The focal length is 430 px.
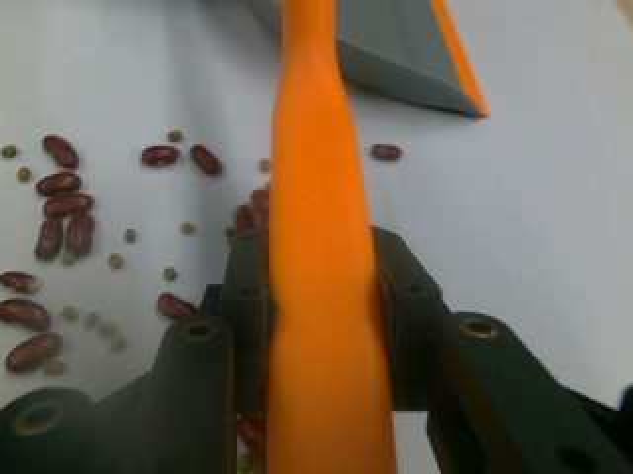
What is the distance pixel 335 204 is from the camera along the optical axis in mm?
88

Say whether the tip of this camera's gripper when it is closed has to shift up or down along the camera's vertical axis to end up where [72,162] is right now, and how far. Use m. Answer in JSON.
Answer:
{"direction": "up", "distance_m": 0.035}

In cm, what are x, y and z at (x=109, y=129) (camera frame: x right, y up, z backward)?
(-8.6, 4.5, -17.2)

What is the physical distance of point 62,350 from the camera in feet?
0.420

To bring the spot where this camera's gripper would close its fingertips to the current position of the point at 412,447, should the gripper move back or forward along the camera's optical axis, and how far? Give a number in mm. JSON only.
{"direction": "forward", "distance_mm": 25}

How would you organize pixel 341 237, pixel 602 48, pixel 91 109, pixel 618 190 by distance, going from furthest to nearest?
pixel 602 48 → pixel 618 190 → pixel 91 109 → pixel 341 237

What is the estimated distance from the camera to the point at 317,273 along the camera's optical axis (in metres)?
0.082

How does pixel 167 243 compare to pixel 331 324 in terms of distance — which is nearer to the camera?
pixel 331 324

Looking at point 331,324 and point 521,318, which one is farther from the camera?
point 521,318

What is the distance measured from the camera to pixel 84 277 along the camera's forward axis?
14.1 cm

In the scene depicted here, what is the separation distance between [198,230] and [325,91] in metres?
0.086

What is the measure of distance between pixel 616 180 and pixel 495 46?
0.350 feet

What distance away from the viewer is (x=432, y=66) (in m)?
0.240

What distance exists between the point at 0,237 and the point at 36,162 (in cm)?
3.3

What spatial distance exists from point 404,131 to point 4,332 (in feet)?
0.616

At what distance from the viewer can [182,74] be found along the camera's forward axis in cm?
19.7

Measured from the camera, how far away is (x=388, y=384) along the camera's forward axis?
0.079 m

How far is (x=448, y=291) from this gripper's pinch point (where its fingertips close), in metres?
0.088

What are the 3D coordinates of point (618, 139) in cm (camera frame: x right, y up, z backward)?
(17.2, 5.6, -26.1)

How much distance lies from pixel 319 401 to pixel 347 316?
0.051 feet

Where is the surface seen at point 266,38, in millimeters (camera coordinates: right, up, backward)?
(-27, 105, -224)

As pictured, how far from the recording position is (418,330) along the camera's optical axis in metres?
0.078

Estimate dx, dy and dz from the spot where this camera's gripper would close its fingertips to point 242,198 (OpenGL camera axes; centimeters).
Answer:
(-2.8, 2.2, -6.1)

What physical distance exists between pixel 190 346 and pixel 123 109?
14.9cm

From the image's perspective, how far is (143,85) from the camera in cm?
18.7

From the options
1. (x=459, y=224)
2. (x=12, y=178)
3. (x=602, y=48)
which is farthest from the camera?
(x=602, y=48)

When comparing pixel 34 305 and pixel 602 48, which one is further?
pixel 602 48
